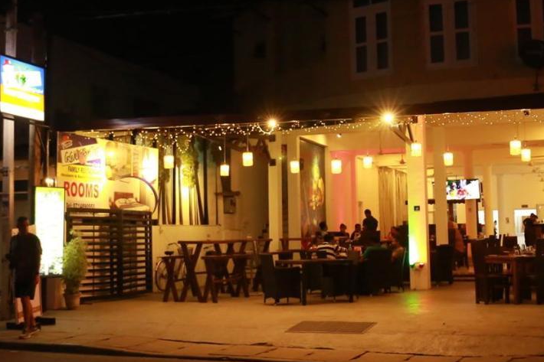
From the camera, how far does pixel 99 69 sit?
26185mm

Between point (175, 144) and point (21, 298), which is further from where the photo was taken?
point (175, 144)

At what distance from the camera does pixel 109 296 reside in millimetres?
18286

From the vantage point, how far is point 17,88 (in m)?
13.9

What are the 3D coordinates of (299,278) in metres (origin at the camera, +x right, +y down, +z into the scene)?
(0.56, 1.95, 16.26)

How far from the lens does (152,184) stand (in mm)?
20076

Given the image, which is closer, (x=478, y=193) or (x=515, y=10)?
(x=515, y=10)

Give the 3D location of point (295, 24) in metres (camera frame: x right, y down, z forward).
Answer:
(0.64, -4.28, 21.96)

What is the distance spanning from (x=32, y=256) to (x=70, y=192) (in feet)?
13.4

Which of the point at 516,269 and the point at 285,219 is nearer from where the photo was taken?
the point at 516,269

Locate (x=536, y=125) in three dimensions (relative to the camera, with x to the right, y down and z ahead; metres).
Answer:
(6.87, -1.43, 20.90)

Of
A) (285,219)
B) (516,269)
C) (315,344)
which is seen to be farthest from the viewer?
(285,219)

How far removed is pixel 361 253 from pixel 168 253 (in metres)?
4.50

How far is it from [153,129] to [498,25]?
8.34 m

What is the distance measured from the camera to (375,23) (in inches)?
788

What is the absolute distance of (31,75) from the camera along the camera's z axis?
14.3 meters

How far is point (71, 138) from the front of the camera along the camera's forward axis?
17.1 meters

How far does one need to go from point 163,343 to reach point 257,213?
1385 cm

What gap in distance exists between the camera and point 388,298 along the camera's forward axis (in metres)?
16.8

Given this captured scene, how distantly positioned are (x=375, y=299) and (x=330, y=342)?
513 cm

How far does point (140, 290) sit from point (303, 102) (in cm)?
645

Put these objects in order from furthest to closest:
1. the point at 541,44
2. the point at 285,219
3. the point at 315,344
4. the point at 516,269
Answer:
the point at 285,219 > the point at 541,44 > the point at 516,269 > the point at 315,344

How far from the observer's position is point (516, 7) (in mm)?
18853
